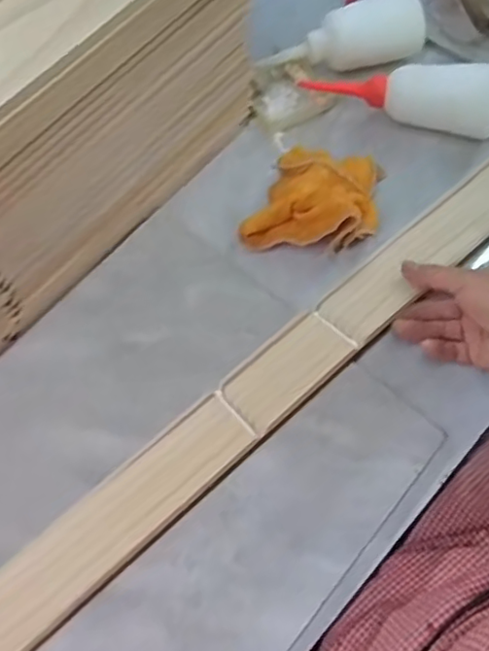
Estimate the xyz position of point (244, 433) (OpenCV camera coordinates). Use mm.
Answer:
(0, 77, 442)

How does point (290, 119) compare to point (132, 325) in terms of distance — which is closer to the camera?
point (132, 325)

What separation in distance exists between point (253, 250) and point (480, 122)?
0.23 m

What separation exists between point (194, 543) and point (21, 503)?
0.429 ft

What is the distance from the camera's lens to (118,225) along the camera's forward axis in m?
0.52

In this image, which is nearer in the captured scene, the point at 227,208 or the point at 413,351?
the point at 413,351

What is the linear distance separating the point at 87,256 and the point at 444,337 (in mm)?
297

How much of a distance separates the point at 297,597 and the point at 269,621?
0.077ft

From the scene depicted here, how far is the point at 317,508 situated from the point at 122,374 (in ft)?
0.59

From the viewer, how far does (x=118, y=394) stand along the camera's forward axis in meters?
0.48

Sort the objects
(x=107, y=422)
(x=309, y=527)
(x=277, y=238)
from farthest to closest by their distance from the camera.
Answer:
(x=277, y=238) > (x=107, y=422) > (x=309, y=527)

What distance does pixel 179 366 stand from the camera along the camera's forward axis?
48.4cm

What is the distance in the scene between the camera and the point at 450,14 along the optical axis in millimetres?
603

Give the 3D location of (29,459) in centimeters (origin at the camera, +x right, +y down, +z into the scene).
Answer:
(-15.7, 9.8, 46.2)

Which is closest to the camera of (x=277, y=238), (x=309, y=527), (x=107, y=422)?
(x=309, y=527)

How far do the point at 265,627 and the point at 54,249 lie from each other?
0.31 meters

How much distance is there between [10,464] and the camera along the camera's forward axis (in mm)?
460

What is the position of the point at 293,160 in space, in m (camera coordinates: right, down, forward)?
(0.042, -0.142, 0.515)

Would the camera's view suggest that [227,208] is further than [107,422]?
Yes

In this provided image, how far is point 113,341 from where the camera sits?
0.49m

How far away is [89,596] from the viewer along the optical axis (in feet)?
1.39

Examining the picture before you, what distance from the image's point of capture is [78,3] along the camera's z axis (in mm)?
354

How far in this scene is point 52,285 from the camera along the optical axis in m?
0.49
